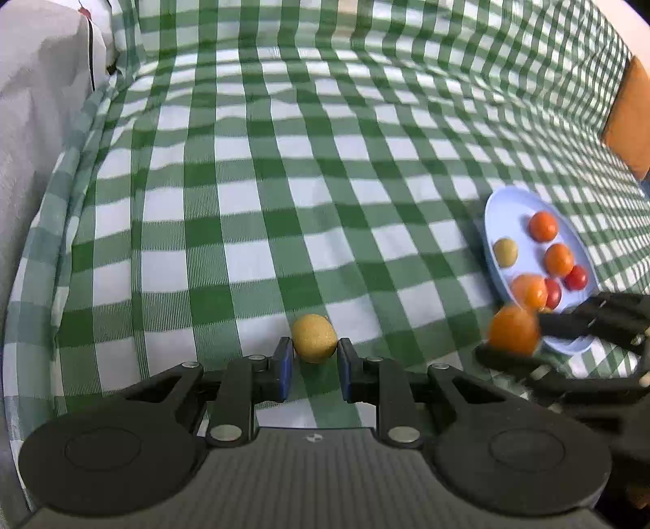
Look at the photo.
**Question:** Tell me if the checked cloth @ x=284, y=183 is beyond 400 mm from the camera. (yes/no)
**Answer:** No

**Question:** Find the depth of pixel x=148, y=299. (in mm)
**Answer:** 176 mm

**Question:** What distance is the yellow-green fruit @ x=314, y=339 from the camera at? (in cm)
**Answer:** 15.1 cm

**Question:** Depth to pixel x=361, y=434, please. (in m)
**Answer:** 0.060 m

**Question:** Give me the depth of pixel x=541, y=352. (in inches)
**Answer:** 8.5 in

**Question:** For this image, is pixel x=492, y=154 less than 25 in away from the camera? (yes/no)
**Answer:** Yes

